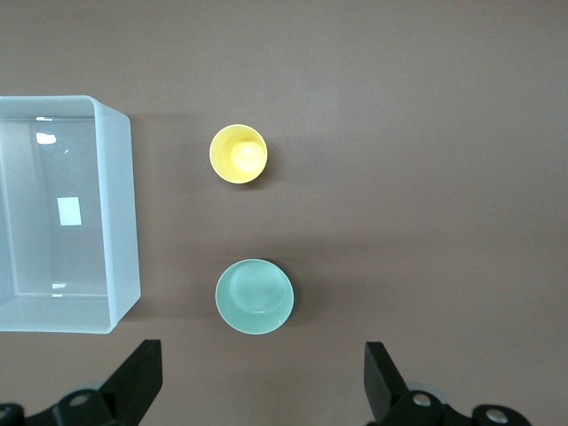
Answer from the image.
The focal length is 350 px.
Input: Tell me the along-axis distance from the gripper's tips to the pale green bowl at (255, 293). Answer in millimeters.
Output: ~398 mm
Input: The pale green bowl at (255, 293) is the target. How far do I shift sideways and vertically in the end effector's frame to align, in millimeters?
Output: 43 mm to the left; 99 mm down
